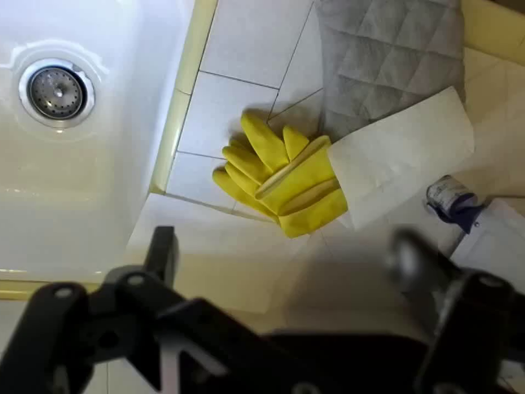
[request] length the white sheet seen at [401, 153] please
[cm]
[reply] around 18.7 cm
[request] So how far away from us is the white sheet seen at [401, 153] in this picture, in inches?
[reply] around 20.9 in
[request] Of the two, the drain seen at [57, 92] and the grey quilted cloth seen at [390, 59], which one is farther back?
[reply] the drain
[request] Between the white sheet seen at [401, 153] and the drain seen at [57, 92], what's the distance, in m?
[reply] around 0.513 m
